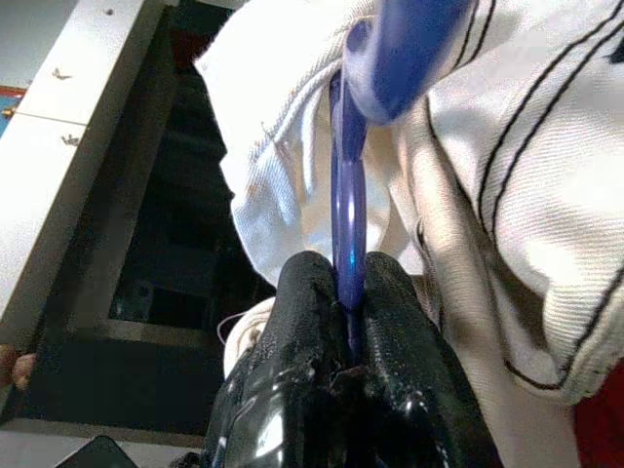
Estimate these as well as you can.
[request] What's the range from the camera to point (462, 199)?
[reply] Looks like 125 mm.
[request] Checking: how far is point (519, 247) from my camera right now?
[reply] I'd say 101 mm.
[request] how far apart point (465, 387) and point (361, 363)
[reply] I'd say 17 mm.
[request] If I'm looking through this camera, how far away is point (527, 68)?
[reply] Roughly 107 mm.
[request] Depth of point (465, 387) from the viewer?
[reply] I'd estimate 62 mm.
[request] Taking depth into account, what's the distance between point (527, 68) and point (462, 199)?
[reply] They're about 40 mm apart.
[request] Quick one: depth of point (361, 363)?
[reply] Roughly 68 mm from the viewpoint.
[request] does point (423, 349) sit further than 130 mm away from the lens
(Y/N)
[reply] N.
